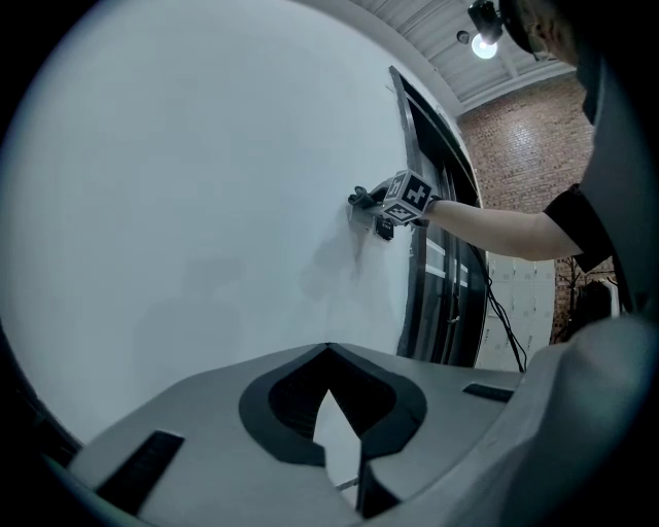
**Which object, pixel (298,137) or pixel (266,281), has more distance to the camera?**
pixel (298,137)

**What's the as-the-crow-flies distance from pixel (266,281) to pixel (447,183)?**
1.74 metres

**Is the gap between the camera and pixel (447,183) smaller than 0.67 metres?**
no

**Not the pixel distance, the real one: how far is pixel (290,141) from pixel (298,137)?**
0.03 metres

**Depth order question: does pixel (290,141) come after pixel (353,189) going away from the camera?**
no

